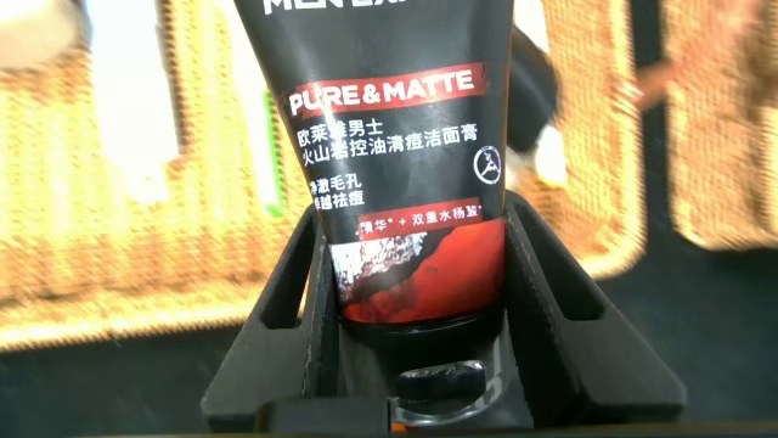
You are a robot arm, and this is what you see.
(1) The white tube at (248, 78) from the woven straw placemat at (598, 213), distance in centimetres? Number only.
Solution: 22.8
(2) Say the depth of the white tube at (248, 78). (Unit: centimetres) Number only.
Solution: 24.0
